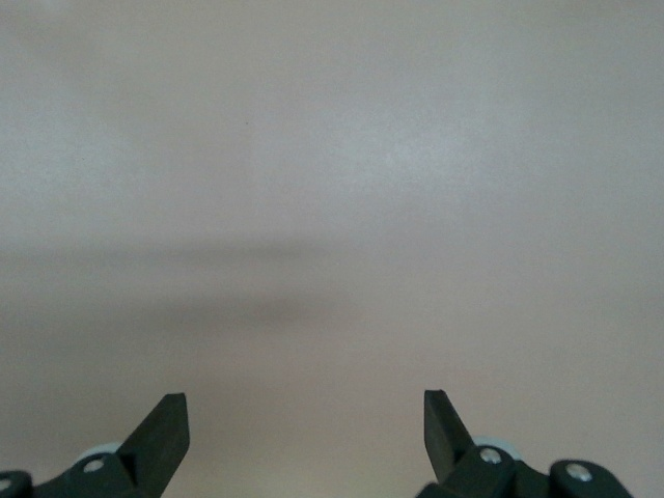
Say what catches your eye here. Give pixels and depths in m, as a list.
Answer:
- table [306, 410]: 0.648 m

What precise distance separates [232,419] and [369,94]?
55.0 cm

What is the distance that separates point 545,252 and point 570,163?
137 millimetres

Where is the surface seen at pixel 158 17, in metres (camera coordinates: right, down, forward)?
(-0.252, -0.333, 0.567)

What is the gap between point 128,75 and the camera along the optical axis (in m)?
0.578

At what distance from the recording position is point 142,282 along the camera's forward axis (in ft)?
2.032

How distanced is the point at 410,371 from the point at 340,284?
0.180m

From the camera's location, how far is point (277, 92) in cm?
58.1

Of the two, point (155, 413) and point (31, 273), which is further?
point (31, 273)

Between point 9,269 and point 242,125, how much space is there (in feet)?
1.399

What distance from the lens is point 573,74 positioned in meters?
0.576

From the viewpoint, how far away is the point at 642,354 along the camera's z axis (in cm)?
63.3

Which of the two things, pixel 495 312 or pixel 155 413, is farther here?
pixel 495 312

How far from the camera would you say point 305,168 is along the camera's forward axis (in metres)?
0.595

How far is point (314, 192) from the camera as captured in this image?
1.969 ft

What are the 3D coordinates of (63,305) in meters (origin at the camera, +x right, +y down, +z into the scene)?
(-0.425, 0.086, 0.624)

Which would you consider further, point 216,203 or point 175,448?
point 216,203

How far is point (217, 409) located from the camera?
25.45 inches
